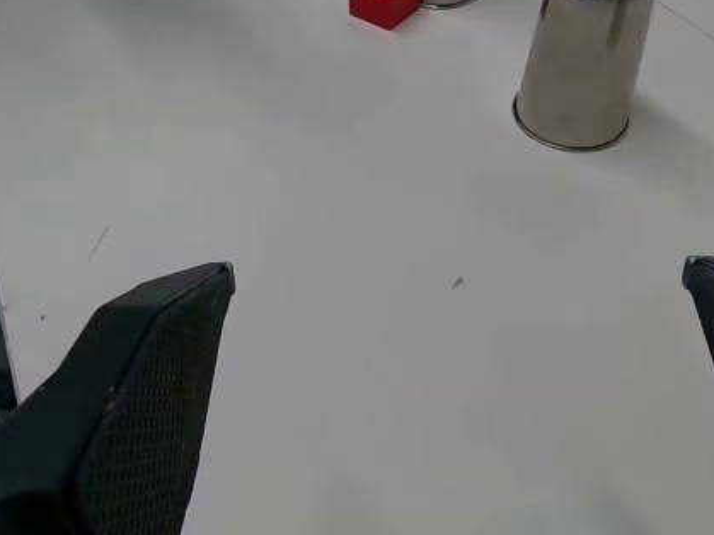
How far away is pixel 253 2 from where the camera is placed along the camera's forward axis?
0.383m

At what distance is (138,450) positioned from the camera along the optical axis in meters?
0.070

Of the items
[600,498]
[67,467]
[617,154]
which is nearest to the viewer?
[67,467]

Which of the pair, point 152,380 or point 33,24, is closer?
point 152,380

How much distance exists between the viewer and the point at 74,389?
0.219 feet

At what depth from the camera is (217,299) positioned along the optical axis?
10.0 centimetres

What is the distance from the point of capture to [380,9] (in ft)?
1.167

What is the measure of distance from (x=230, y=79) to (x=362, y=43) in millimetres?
73

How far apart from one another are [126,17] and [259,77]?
0.100 m

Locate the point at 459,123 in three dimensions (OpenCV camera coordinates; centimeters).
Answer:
(4.9, -6.8, 31.5)

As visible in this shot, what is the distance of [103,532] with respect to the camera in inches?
2.49

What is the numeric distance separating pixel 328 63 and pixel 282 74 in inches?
0.97

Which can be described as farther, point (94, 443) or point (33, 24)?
point (33, 24)

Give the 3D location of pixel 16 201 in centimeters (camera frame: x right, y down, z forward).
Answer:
(-14.5, -2.8, 29.3)

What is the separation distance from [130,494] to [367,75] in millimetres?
297

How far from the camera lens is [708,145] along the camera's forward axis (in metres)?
0.300

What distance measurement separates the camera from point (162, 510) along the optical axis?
7.6cm

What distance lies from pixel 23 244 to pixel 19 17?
17.8 centimetres

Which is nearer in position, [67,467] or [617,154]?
[67,467]

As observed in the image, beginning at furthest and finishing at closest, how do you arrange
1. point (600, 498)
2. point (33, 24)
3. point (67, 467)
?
point (33, 24) → point (600, 498) → point (67, 467)

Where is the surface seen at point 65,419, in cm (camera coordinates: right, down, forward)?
(-2.6, 1.4, 6.3)

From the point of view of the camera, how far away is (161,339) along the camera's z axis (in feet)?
0.251

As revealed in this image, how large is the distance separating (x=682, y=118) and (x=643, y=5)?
8.2 centimetres
